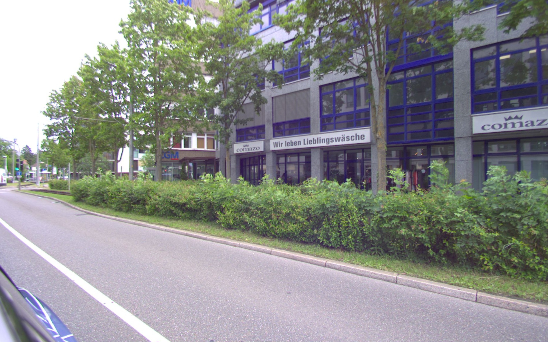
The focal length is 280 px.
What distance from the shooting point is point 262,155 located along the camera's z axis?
23.6 meters

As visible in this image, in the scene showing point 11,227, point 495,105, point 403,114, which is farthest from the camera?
point 403,114

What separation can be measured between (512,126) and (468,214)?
1003 cm

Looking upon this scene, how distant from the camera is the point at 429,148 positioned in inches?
611

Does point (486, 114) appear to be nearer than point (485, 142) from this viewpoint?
Yes

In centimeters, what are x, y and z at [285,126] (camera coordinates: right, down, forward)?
(106, -280, 1886)

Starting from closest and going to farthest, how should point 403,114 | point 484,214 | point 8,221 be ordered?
point 484,214 → point 8,221 → point 403,114

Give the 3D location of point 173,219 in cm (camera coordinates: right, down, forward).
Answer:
(-313, 156, 929)

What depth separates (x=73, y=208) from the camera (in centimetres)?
1498

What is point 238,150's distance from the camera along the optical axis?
21.6 metres

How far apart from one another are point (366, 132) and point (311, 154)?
6431mm

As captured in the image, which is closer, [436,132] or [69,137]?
[436,132]

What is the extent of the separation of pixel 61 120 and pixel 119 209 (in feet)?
107

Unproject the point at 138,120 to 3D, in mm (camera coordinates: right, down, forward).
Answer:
(-9749, -3607, 21202)

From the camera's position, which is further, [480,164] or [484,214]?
[480,164]

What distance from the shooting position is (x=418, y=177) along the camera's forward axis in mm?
15520

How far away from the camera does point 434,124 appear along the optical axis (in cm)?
1364

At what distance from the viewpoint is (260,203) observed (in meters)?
6.81

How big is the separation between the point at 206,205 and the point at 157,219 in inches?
94.2

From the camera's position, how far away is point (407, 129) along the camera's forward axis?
14.4 m

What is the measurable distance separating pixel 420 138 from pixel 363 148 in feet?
13.9

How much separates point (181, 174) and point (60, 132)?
1921 cm

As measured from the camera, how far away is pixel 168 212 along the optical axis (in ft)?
30.6
